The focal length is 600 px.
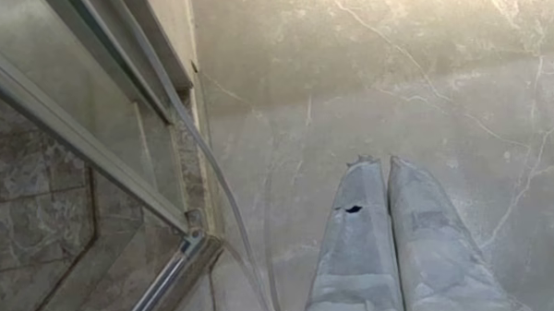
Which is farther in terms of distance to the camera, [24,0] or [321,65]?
[321,65]

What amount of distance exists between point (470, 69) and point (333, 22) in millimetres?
176

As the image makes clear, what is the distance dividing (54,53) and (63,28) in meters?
0.037

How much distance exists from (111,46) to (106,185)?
0.214 meters

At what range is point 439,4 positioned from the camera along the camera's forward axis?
743 mm

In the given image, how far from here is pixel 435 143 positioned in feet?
2.242

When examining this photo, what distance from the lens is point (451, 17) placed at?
0.734 metres

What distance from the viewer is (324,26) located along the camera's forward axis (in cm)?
74.8

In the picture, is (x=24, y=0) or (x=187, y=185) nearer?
(x=24, y=0)

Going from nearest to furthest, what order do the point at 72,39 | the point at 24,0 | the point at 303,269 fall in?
the point at 24,0 → the point at 72,39 → the point at 303,269

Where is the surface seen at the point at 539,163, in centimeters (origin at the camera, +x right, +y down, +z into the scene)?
(30.2, 1.0, 66.2)

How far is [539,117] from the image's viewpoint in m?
0.680

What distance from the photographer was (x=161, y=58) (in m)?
0.610

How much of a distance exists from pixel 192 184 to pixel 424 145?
10.45 inches

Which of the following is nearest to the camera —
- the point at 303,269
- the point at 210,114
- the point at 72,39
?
the point at 72,39

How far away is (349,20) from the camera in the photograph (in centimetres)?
74.8

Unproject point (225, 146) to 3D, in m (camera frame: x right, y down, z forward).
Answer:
(-0.057, -0.008, 0.709)

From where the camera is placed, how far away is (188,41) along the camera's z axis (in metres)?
0.721

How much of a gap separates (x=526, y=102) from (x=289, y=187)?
297 millimetres

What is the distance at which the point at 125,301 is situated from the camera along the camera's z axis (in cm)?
60.9

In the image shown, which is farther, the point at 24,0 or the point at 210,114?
the point at 210,114

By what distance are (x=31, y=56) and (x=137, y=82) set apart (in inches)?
8.93

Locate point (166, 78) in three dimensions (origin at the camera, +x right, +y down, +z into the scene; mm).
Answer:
(-109, -75, 629)
